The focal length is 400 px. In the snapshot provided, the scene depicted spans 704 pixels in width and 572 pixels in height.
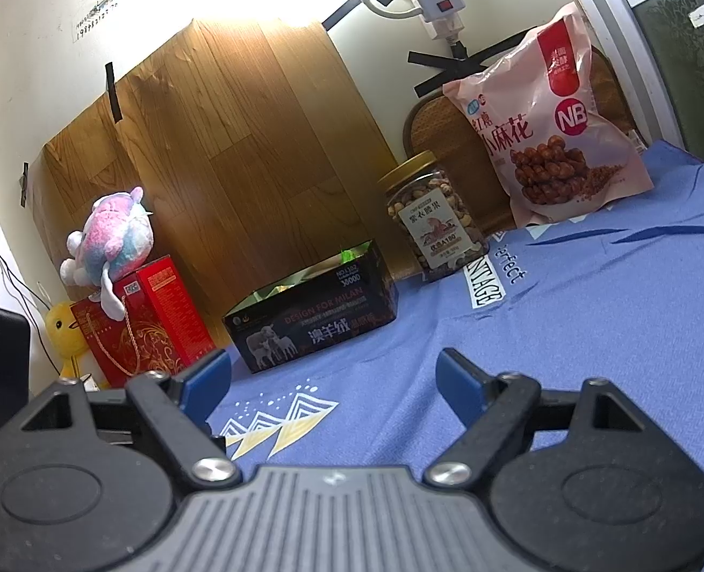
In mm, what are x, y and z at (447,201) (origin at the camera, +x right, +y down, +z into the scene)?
(125, -108, 502)

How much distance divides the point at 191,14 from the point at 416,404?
2.294 feet

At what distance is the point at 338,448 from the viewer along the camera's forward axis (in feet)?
0.938

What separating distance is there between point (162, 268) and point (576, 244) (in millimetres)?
623

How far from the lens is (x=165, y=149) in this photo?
630mm

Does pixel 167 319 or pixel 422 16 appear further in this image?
pixel 167 319

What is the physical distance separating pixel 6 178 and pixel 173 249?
1.850 feet

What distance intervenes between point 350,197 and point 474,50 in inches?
12.33

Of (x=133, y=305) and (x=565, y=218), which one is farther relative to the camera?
(x=133, y=305)

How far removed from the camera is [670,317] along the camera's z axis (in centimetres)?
21.0

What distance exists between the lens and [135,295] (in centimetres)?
58.9

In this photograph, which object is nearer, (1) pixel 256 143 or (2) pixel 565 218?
(2) pixel 565 218

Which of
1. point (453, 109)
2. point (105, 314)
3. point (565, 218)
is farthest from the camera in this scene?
point (105, 314)

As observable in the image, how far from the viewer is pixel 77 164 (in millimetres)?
654

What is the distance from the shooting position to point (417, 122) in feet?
1.868

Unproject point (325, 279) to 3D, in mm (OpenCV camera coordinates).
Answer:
(-31, -8, 468)

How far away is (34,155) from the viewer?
66.8 centimetres

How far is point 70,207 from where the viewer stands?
2.255 feet

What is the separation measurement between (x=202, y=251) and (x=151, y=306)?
14.6 centimetres

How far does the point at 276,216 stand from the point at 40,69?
0.684 meters

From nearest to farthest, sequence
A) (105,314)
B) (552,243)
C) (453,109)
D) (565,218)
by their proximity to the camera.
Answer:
(552,243) < (565,218) < (453,109) < (105,314)

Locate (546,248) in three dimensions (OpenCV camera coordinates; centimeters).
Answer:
(21.6, -3.8, 40.6)

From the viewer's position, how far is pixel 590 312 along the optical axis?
272 millimetres
